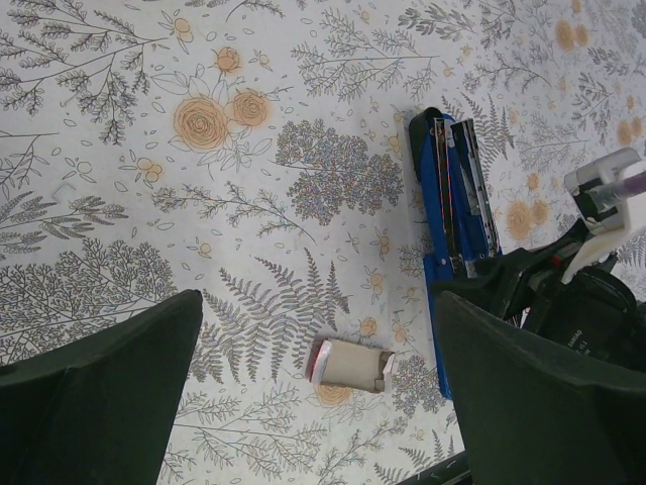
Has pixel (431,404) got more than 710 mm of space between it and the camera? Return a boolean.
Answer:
false
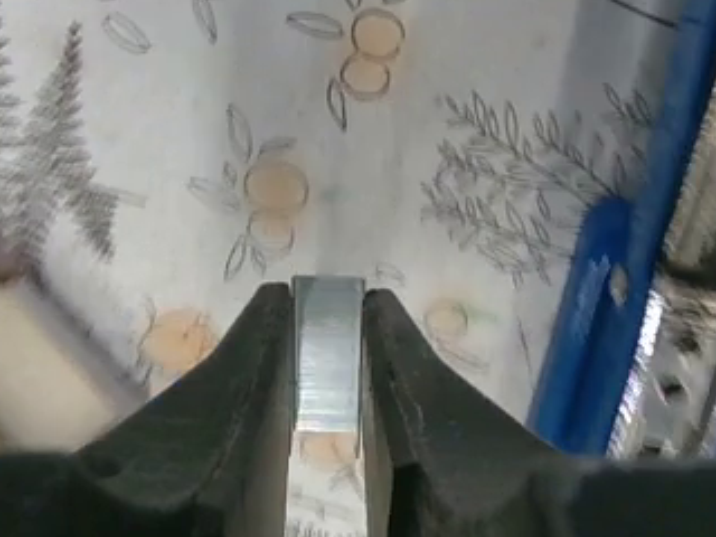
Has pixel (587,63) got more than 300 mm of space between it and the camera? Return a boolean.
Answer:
false
